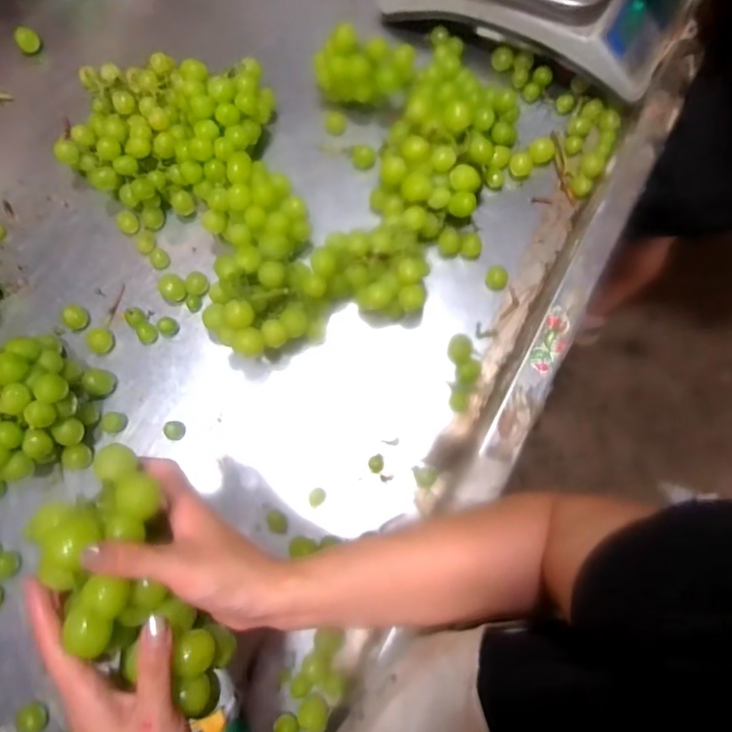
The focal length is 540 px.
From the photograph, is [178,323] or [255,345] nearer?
[255,345]

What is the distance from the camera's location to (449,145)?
1.794ft

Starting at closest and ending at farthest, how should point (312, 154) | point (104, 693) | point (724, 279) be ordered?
point (104, 693), point (312, 154), point (724, 279)

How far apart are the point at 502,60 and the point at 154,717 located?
2.420 ft

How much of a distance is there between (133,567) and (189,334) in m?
0.346

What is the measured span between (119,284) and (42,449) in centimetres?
20.3

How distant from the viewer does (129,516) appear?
1.029 feet

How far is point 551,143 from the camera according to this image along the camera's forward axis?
0.642m

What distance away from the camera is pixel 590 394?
1398 millimetres

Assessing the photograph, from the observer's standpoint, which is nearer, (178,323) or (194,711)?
(194,711)

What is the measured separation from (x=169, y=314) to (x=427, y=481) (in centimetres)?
34.2

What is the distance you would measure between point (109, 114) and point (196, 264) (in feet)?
0.661

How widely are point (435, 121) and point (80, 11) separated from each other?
54.5 centimetres

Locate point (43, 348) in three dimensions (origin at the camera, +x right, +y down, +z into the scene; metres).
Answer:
(-0.330, -0.018, 0.535)

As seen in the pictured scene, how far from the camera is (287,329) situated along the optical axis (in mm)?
542

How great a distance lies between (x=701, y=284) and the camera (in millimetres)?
1352

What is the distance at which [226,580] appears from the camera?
0.307 meters

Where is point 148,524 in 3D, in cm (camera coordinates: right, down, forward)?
(-13.3, 9.6, 31.9)

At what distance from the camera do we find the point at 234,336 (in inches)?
20.60

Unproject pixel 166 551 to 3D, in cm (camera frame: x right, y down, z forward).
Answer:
(-11.5, 10.7, 30.4)

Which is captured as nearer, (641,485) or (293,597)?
(293,597)

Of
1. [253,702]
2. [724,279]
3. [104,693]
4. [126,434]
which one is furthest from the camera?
[724,279]

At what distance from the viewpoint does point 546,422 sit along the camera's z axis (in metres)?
1.377
